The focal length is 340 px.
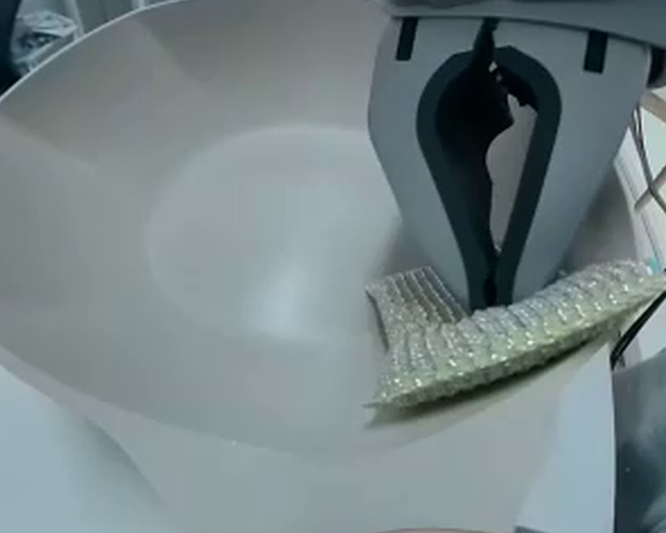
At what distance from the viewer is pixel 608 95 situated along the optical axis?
0.085 metres

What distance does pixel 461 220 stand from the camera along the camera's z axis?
0.380 ft

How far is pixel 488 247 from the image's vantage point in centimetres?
12.0

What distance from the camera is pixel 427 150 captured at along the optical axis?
0.118 m

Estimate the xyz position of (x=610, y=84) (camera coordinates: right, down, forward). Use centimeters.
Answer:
(8.2, -6.2, 8.5)

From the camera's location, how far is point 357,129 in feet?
0.800

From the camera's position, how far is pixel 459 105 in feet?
0.415

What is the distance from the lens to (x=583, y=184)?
0.304 feet

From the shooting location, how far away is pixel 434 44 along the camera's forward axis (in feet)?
0.371

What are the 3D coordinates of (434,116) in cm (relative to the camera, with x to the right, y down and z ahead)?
(3.4, -5.3, 11.6)

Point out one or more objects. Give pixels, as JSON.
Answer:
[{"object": "scrubber", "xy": [513, 330]}]
